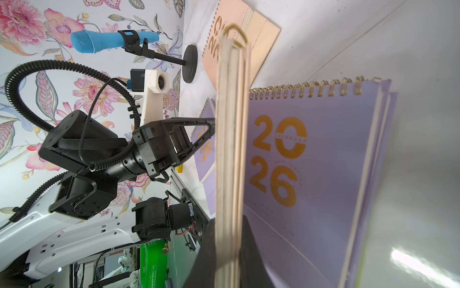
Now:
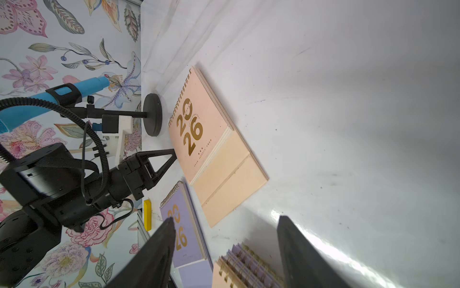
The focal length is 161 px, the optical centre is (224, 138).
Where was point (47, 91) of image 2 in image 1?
[118, 31]
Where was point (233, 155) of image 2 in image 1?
[253, 33]
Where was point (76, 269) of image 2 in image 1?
[120, 204]
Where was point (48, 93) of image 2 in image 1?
[119, 33]
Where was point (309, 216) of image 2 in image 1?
[313, 30]
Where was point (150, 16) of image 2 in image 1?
out of view
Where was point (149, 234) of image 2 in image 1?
[180, 178]
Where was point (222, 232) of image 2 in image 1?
hidden
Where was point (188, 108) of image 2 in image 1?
[219, 23]
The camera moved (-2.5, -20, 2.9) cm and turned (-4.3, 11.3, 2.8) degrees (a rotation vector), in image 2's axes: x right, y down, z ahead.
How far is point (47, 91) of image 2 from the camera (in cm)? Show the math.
Same point in image 1: (118, 31)
Lens distortion: small, but non-square pixels can throw off triangulation
Estimated depth ≈ 32.5 cm
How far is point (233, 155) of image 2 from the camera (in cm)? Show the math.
Same point in image 1: (253, 33)
Lens distortion: small, but non-square pixels can throw off triangulation
Estimated depth ≈ 22.2 cm
